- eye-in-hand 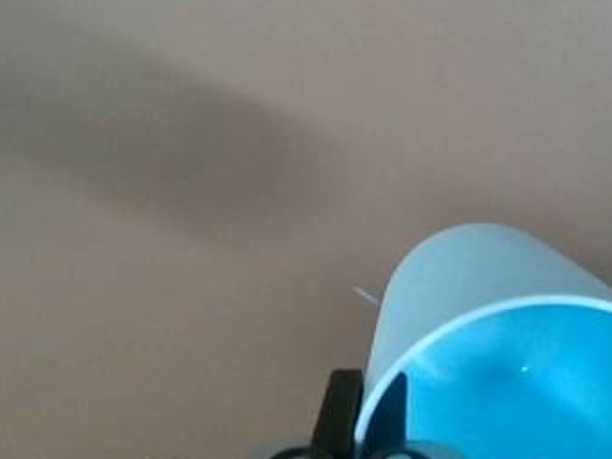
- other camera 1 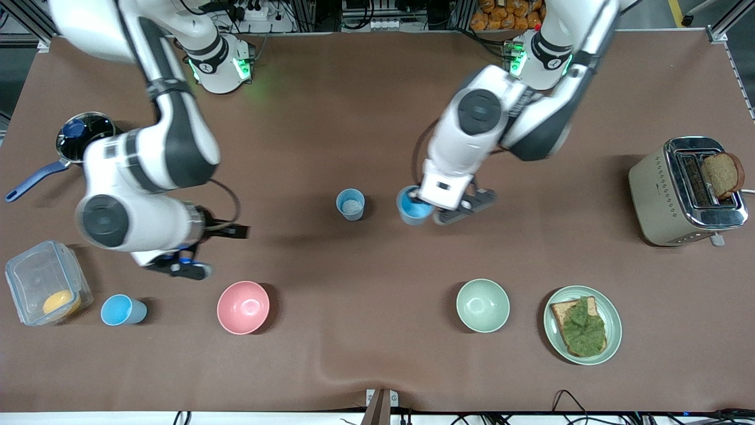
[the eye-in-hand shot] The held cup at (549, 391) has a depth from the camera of 0.203 m.
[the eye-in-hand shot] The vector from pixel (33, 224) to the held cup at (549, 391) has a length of 0.300 m.
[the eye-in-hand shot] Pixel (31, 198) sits 0.399 m from the camera.
